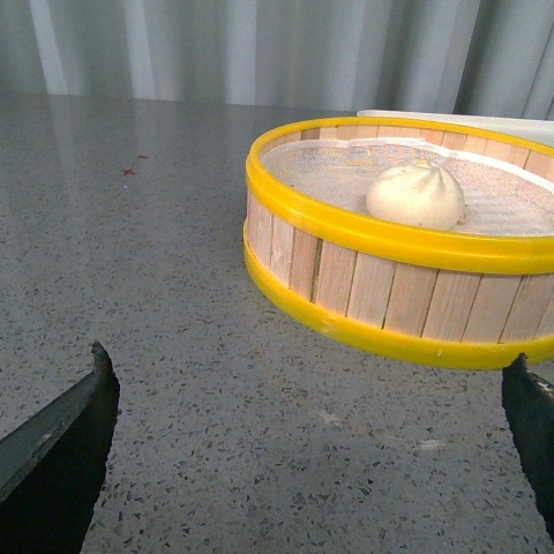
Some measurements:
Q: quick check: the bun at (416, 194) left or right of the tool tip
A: right
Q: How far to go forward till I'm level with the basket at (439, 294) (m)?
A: around 0.092 m
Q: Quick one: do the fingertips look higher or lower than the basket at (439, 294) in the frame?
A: lower
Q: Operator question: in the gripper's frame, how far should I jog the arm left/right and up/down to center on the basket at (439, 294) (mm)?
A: right: 67 mm, then down: 34 mm
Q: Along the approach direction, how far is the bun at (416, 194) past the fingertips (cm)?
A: around 17.6 cm
